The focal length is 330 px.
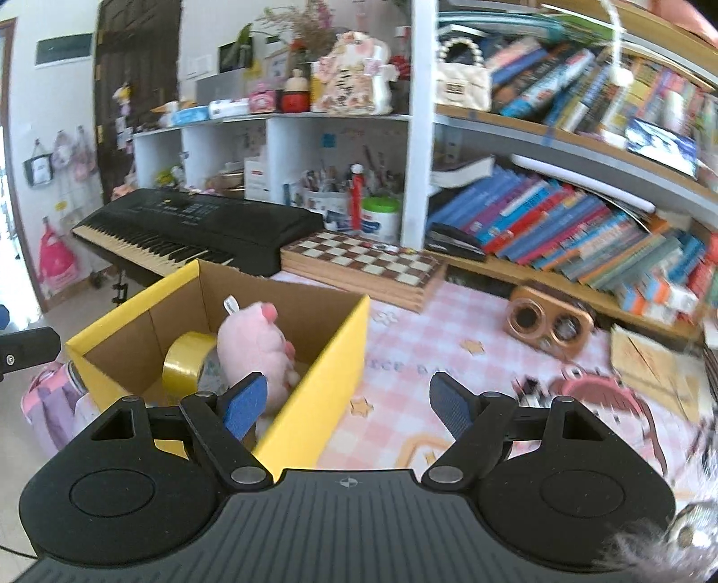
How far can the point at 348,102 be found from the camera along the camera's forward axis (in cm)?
55.7

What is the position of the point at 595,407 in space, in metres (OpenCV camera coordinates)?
(0.327, 0.145, 0.334)

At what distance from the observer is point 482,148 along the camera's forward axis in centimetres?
70.7

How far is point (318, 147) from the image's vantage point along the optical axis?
0.933 meters

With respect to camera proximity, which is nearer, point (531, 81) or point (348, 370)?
point (348, 370)

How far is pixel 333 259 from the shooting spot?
1.912 ft

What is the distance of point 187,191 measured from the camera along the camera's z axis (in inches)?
37.73

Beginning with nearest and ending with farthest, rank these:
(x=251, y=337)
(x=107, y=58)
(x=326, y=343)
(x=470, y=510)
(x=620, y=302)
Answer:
(x=470, y=510), (x=251, y=337), (x=326, y=343), (x=620, y=302), (x=107, y=58)

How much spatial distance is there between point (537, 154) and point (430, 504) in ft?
2.453

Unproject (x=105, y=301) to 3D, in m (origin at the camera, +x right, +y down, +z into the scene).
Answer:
(-1.628, 0.023, 1.837)

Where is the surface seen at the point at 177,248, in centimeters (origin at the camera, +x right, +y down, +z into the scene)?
(-38.8, -11.4, 69.2)

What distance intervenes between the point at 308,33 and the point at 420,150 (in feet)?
1.502

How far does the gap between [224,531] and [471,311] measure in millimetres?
540

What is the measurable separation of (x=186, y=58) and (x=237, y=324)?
141.9 centimetres

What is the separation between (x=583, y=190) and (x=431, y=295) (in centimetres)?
36.9

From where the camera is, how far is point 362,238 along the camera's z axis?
677mm

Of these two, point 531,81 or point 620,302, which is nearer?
point 531,81

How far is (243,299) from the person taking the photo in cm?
39.5

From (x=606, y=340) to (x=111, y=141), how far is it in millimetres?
2503

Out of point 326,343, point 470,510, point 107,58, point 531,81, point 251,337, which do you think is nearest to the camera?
point 470,510

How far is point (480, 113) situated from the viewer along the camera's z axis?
1.556 feet

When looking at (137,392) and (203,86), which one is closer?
(137,392)

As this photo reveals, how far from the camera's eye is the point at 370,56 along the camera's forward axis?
490mm
